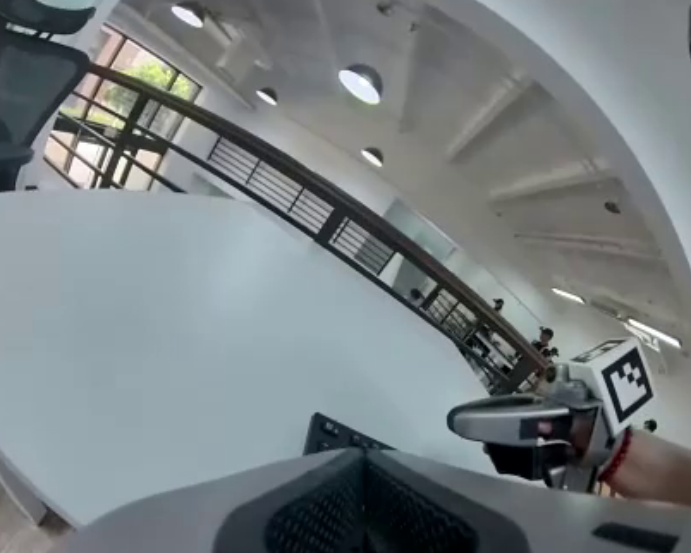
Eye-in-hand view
Out of the spot at pixel column 294, row 411 and the spot at pixel column 428, row 146, which one is the farther away? Answer in a sentence. -> The spot at pixel column 428, row 146 is the more distant one.
Where along the depth axis is the spot at pixel column 265, row 414, counting from the camera? Tell me briefly. -> Roughly 18.4 cm.
I'd like the distance from the camera to the spot at pixel column 250, row 394. Tell me briefly. -> Approximately 19.5 cm.
closer one? the spot at pixel column 306, row 174 / the spot at pixel column 595, row 364
Answer in a sentence. -> The spot at pixel column 595, row 364 is closer.
the spot at pixel column 210, row 363 further than 10 cm from cam
Yes or no? -> yes
How far would I have to move to get from the spot at pixel column 265, row 414 to the spot at pixel column 306, row 174 in a straight line? Tell me briefly. -> 104.4 cm
Please determine how far apart the spot at pixel column 595, row 364 and the spot at pixel column 210, row 363 are. Tell me briefly. -> Best guess: 33.1 cm.
